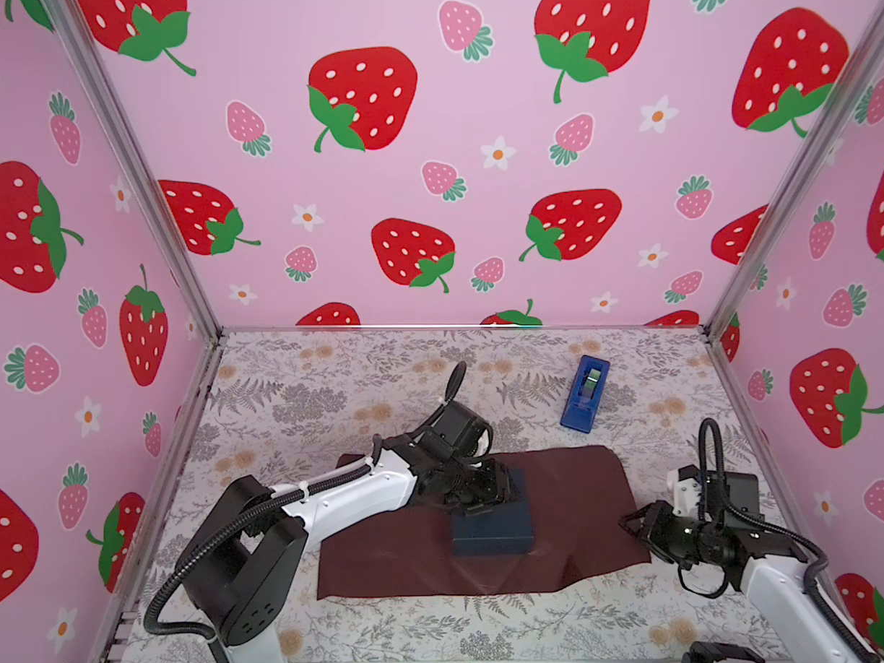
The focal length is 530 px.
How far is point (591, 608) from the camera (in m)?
0.848
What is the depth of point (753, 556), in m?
0.590
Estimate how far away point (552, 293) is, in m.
1.207
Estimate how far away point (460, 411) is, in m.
0.703
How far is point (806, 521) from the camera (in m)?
0.986
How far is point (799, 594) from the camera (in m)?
0.535
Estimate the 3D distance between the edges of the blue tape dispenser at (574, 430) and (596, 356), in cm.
16.5
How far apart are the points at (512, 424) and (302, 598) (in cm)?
50.6
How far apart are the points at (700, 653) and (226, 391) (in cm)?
96.6
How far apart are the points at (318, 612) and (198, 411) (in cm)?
51.4
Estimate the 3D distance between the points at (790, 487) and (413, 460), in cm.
82.8
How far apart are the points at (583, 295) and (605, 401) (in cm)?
26.6
